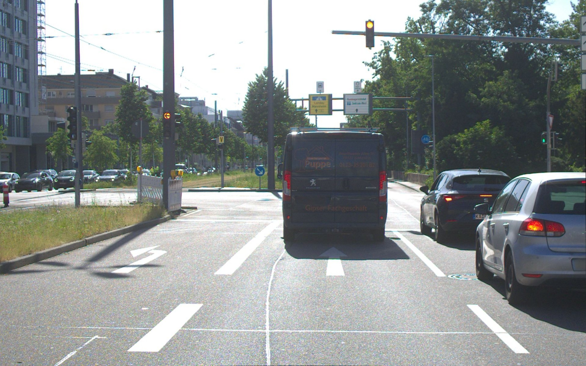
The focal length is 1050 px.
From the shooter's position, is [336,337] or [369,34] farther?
[369,34]

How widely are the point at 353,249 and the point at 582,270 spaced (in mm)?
8383

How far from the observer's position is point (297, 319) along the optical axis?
1042 cm

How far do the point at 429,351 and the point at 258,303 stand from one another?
3344mm

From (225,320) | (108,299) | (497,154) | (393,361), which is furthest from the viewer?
(497,154)

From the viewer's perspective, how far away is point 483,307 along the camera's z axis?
11.4m

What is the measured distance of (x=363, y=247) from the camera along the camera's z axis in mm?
19465

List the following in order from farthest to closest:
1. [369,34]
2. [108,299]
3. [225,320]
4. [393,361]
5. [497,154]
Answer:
1. [497,154]
2. [369,34]
3. [108,299]
4. [225,320]
5. [393,361]

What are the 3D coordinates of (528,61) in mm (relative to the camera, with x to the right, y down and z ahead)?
(17752, -8776, 78347)

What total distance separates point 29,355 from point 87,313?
8.44ft

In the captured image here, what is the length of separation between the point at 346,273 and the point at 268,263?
1795 millimetres

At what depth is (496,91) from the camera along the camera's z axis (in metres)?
70.2

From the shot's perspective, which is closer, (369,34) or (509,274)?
(509,274)

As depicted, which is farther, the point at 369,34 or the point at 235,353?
the point at 369,34

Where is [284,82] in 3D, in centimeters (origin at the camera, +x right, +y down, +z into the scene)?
(-41, -632, 6904)

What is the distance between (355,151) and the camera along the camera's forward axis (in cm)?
2006

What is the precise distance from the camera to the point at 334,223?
20.1 metres

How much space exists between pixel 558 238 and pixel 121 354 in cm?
495

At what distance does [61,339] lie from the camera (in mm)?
9098

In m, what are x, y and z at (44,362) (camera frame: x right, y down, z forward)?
(-1.90, 1.41, 8.08)

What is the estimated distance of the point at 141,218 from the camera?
83.3 feet

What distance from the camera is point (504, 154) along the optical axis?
219 feet

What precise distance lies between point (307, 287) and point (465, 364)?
16.6ft
